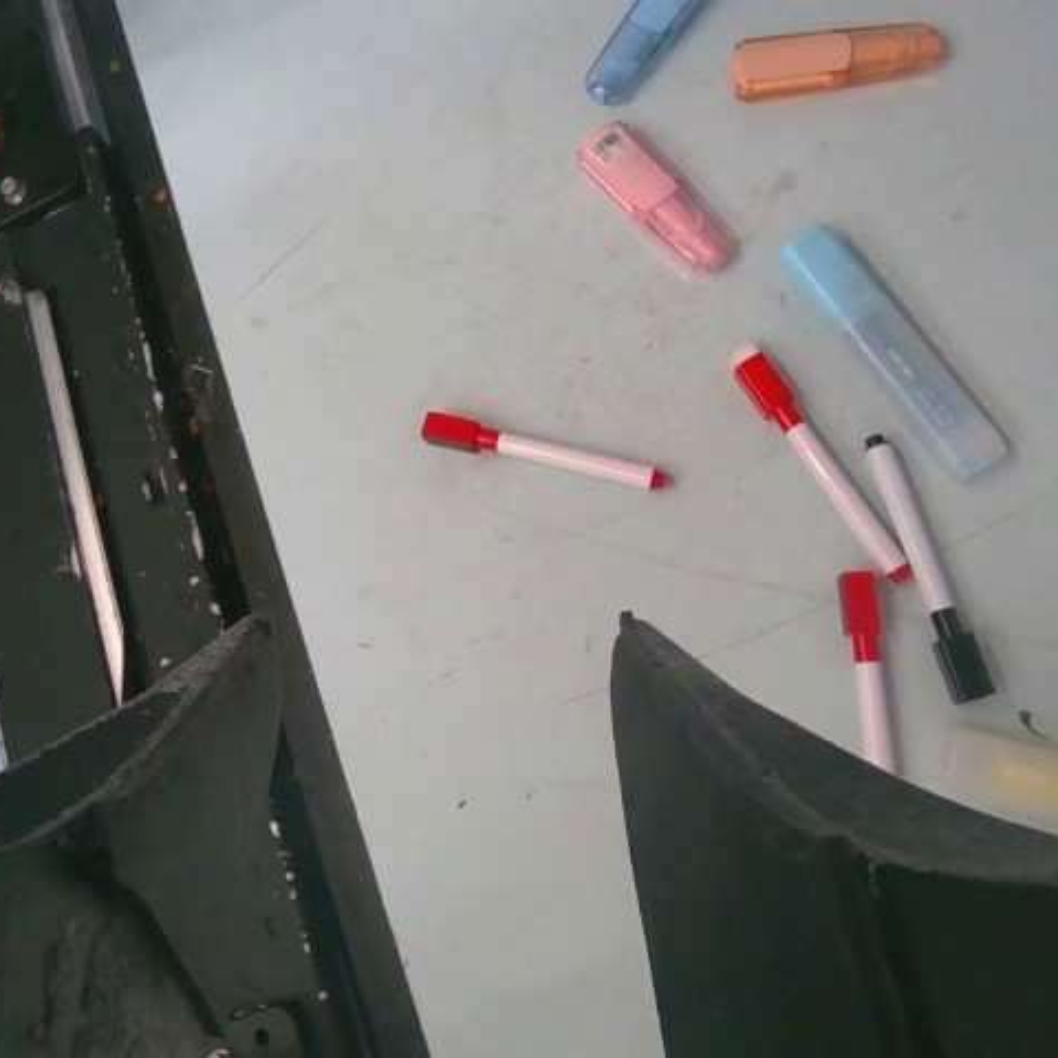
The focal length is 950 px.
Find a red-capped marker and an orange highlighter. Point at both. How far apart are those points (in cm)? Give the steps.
Red-capped marker: at (448, 430), depth: about 40.8 cm
Orange highlighter: at (825, 60), depth: about 40.2 cm
Gap across the image: about 22.5 cm
Depth gap = 40.8 - 40.2 = 0.6 cm
Straight-line distance = sqrt(gap across the image^2 + depth gap^2) = sqrt(22.5^2 + 0.6^2) = 22.5 cm
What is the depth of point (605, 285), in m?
0.42
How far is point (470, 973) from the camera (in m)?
0.37
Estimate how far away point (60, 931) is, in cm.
6.5
